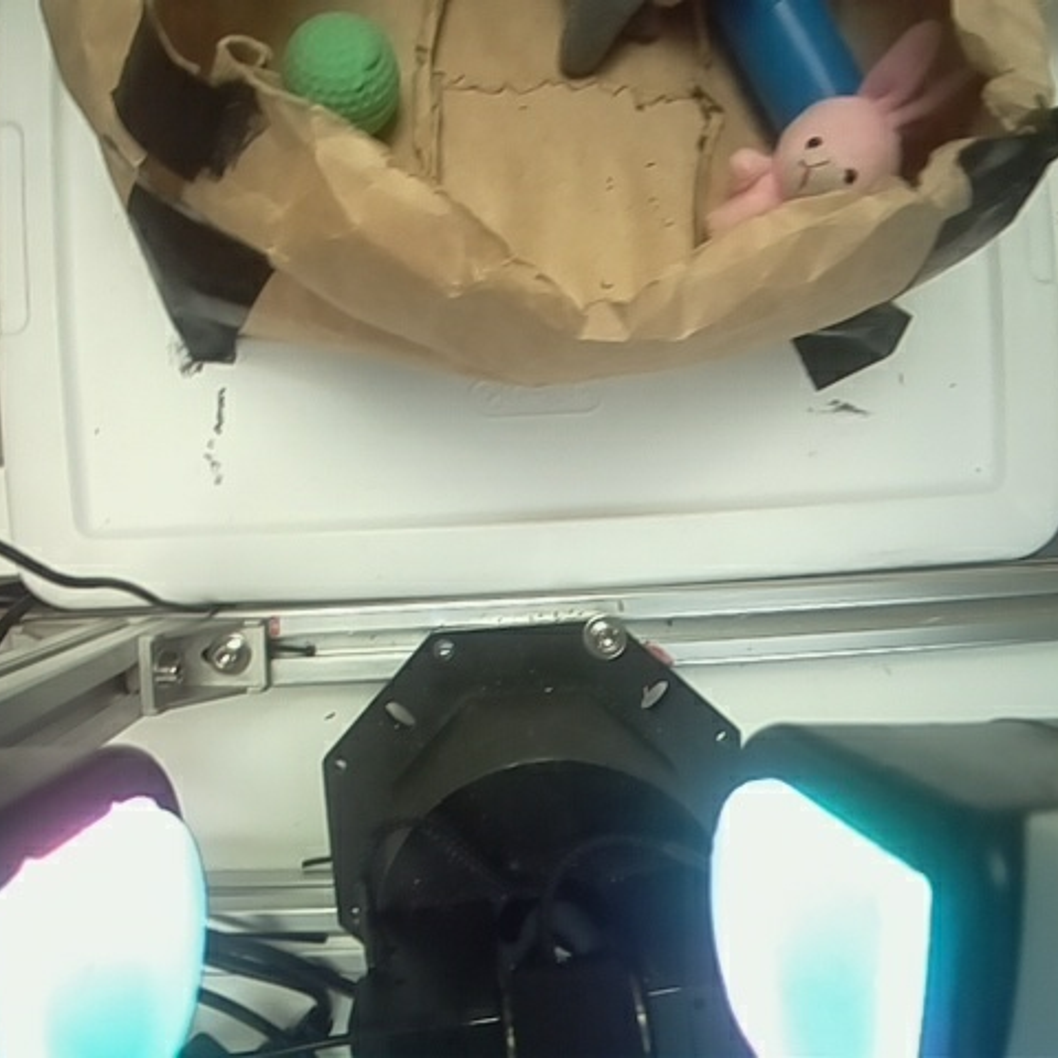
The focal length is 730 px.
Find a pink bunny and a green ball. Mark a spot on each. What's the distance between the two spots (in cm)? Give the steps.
Pink bunny: at (840, 144), depth ≈ 21.7 cm
Green ball: at (340, 60), depth ≈ 23.5 cm
Offset in the image plane ≈ 16.3 cm
Depth offset = 23.5 - 21.7 = 1.8 cm
Distance = sqrt(offset in the image plane^2 + depth offset^2) = sqrt(16.3^2 + 1.8^2) = 16.4 cm
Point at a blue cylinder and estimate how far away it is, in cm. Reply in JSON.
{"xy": [790, 54], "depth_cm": 24.1}
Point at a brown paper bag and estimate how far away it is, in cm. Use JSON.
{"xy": [576, 170], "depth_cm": 27.4}
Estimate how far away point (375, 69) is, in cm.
24.1
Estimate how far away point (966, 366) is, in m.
0.267
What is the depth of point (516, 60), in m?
0.273
